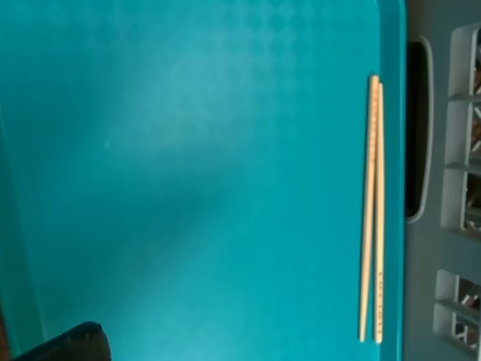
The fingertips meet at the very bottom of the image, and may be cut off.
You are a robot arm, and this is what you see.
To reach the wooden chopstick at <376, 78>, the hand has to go right.
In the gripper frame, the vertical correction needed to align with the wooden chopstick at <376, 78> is 1.7cm up.
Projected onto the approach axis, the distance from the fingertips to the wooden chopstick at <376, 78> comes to 27.8cm.
